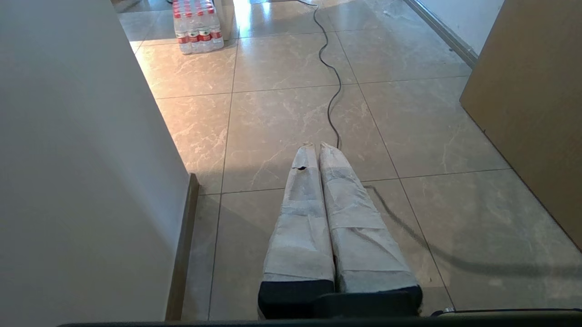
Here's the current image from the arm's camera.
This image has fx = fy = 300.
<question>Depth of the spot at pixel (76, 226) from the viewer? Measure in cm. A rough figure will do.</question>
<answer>42</answer>
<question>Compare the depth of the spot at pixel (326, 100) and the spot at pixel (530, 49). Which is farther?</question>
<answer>spot at pixel (326, 100)</answer>
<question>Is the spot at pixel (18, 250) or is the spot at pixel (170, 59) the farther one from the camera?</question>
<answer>spot at pixel (170, 59)</answer>
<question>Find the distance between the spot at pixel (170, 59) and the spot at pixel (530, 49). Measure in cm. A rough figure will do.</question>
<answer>164</answer>
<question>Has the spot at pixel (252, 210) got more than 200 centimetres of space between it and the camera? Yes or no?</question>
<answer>no</answer>
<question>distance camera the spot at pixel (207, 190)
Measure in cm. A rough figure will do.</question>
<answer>100</answer>
